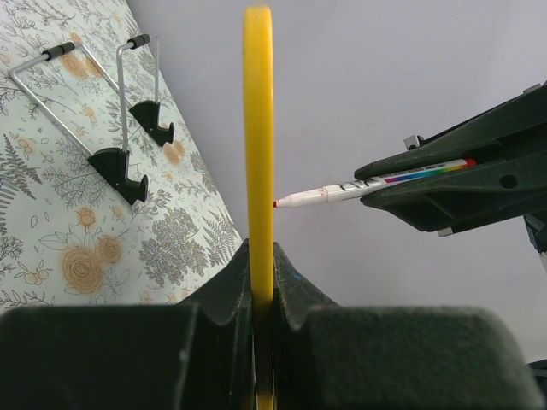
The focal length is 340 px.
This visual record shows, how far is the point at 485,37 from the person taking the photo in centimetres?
54.6

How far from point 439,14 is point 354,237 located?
41.5 cm

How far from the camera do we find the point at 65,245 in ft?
0.958

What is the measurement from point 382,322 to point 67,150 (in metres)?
0.381

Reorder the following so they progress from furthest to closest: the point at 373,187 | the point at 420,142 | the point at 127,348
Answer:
the point at 420,142
the point at 373,187
the point at 127,348

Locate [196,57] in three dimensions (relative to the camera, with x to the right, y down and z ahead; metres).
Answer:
(-0.141, -0.300, 0.664)

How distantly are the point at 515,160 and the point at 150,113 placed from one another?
448 mm

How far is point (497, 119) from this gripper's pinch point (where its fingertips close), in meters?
0.162

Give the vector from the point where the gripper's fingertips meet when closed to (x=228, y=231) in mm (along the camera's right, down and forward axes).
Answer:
(-69, 26, 468)

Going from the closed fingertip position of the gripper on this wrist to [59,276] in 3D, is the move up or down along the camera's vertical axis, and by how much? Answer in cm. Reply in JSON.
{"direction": "down", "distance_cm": 3.8}

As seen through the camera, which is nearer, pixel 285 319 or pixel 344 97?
pixel 285 319

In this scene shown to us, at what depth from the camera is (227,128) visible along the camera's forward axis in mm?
668

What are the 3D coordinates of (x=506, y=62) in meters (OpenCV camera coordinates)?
(0.396, -0.240, 0.547)

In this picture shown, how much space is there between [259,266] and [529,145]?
20.3cm

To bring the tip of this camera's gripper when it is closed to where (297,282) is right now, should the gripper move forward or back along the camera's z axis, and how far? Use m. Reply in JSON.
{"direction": "back", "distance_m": 0.052}

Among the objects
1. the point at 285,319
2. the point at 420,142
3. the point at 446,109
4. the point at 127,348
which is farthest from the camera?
the point at 446,109

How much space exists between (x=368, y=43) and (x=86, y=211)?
20.95 inches

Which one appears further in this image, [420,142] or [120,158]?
[120,158]

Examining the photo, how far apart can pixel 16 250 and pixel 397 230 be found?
0.586 m

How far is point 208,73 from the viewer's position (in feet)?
2.173

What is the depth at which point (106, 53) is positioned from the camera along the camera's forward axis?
48.6cm

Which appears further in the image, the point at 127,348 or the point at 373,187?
the point at 373,187

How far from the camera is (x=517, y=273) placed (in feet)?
2.003

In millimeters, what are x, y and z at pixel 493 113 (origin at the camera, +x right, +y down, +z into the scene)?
(135, -57, 198)

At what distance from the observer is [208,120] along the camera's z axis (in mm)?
673

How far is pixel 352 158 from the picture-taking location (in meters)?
0.630

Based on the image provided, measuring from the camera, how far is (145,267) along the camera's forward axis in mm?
374
